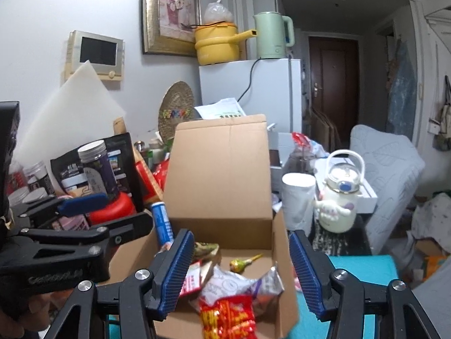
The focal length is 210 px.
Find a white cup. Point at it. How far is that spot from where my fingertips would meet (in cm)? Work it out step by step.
Where the fingertips would meet: pixel (243, 235), depth ~ 12.9 cm
White cup: pixel (299, 200), depth ~ 44.7 cm
Forward = object depth - fingertip depth = 44.7 - 12.9 = 31.8 cm
Right of the fingertips ~ 12.6 cm
Down from the fingertips ~ 1.5 cm
Total distance = sqrt(forward**2 + right**2 + down**2) = sqrt(31.8**2 + 12.6**2 + 1.5**2) = 34.2 cm
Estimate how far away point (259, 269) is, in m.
0.37
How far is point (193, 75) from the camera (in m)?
1.04
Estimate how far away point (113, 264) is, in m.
0.26
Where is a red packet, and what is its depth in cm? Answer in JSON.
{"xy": [229, 322], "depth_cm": 23.4}
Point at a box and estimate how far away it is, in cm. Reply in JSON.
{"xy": [219, 177], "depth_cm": 42.7}
